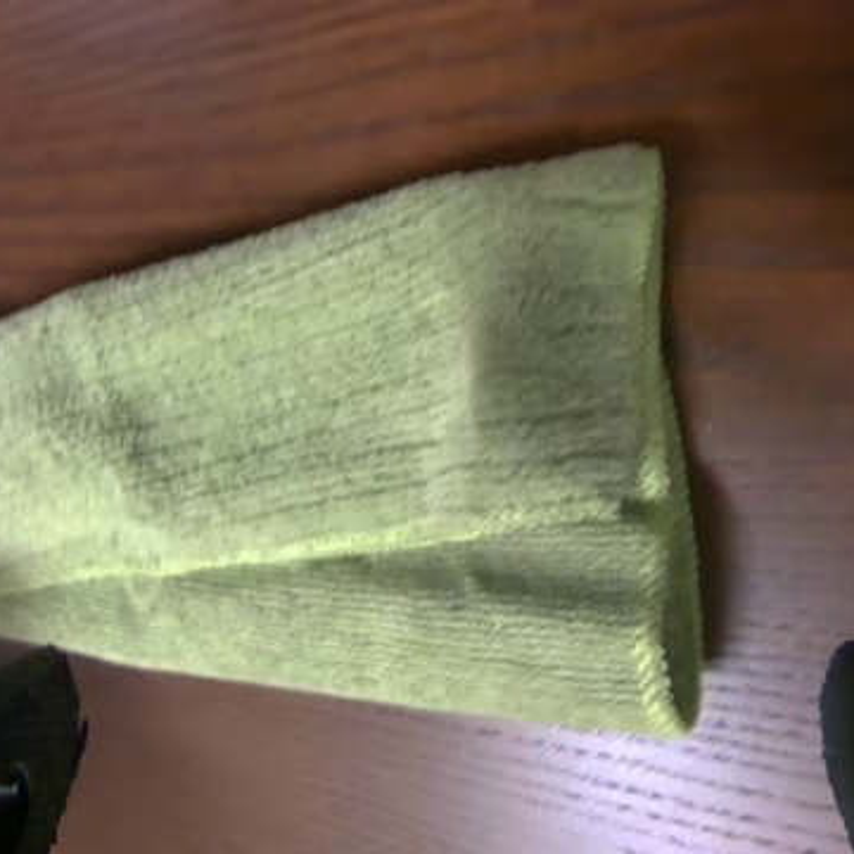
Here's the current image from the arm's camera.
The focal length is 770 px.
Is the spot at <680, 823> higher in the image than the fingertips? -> no
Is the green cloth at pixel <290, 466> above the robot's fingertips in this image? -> yes
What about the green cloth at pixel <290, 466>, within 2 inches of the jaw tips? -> no
